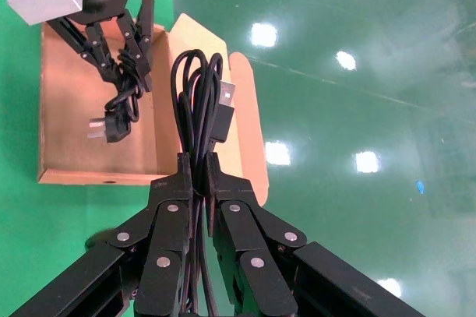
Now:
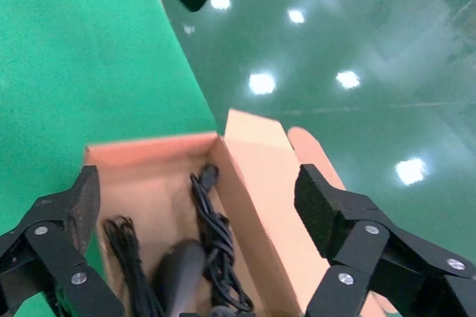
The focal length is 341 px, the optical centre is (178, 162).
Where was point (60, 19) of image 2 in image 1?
out of view
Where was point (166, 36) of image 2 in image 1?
out of view
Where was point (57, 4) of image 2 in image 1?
out of view
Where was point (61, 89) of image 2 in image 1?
out of view
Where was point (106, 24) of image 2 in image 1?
out of view
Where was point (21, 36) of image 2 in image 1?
out of view
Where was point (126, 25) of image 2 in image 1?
out of view
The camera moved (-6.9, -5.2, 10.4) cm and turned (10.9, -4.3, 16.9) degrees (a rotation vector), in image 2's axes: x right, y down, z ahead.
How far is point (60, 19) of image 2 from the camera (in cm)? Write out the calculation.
Same point in image 1: out of view, so can't triangulate
Depth ~ 54.0 cm
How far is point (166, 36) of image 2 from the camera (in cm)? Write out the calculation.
Same point in image 1: out of view, so can't triangulate
Depth ~ 60.3 cm
